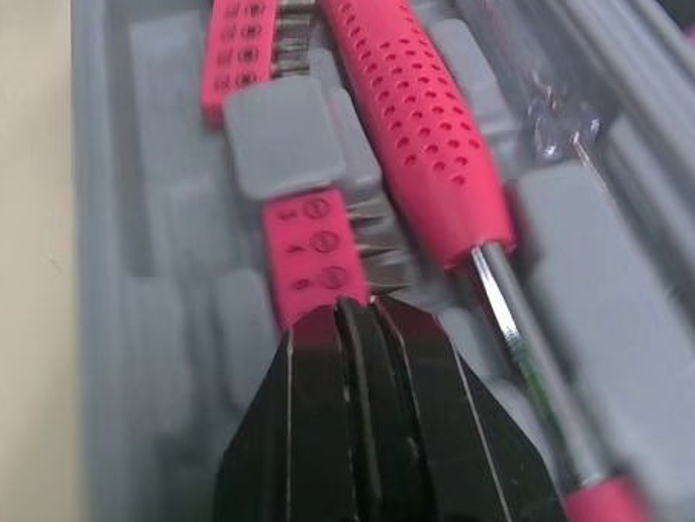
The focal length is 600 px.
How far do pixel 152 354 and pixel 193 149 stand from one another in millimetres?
50

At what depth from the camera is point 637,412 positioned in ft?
0.316

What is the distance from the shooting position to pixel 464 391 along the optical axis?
0.233ft

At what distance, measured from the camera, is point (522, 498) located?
0.060 metres

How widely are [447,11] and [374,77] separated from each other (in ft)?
0.122

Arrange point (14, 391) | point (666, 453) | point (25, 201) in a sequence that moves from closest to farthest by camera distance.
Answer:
1. point (666, 453)
2. point (14, 391)
3. point (25, 201)

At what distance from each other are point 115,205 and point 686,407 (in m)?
0.106

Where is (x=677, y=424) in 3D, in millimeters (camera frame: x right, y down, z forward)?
(51, 25, 96)

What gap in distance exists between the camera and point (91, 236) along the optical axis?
0.112 meters

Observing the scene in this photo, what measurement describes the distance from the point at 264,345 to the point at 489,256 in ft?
0.142

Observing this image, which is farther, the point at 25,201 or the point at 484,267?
the point at 25,201

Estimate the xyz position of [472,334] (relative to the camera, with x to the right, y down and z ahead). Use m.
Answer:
(0.022, 0.013, 0.108)

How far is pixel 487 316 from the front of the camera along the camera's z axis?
0.356 ft

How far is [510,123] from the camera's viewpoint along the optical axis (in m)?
0.131

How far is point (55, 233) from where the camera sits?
13.2 cm

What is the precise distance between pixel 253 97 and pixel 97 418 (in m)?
0.072

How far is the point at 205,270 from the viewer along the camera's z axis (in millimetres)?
117

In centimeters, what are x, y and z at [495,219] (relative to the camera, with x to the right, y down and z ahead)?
(2.7, -0.8, 11.2)

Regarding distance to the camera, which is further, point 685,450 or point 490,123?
point 490,123

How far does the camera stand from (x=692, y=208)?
4.40 inches

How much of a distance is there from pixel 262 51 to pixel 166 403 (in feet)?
0.266

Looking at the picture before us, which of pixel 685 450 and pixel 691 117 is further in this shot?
pixel 691 117

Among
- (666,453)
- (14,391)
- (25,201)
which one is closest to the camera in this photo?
(666,453)
